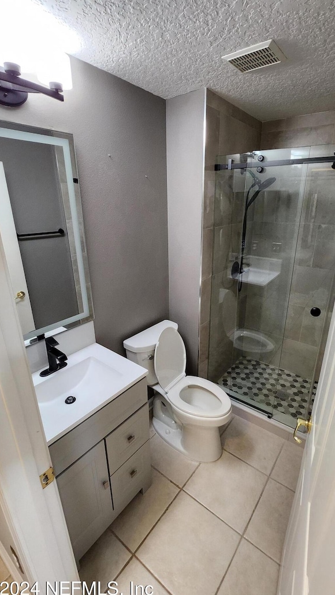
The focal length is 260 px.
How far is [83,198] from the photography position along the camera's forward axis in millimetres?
1410

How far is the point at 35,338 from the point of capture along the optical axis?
1.33 meters

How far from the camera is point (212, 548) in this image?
136 cm

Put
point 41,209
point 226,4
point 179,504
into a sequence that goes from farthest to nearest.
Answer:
point 179,504, point 41,209, point 226,4

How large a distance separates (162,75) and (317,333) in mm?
2082

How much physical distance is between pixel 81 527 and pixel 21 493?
0.65 meters

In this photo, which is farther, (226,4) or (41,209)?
(41,209)

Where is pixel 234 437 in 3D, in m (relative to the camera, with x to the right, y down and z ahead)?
(0.49, 1.03, 1.98)

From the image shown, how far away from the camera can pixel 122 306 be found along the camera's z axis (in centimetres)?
178

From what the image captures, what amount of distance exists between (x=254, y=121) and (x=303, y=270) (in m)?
1.31

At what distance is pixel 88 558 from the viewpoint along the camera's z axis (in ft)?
4.37

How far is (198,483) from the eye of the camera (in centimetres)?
166

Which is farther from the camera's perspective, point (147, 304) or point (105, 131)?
point (147, 304)

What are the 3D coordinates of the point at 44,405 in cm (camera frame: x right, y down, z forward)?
(-56, 49, 123)

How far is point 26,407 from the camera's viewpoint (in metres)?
0.71

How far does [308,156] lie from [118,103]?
1.34 meters

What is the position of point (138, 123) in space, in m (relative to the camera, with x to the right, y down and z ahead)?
(-0.18, -1.07, 1.60)

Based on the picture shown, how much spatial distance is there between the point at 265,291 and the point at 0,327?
7.40 feet

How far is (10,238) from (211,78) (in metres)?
1.37

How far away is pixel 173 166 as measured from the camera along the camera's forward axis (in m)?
1.84

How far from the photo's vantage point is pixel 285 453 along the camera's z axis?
1.85 meters

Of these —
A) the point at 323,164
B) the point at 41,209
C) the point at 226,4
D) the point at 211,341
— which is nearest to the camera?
the point at 226,4

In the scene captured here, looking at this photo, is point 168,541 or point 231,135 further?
point 231,135
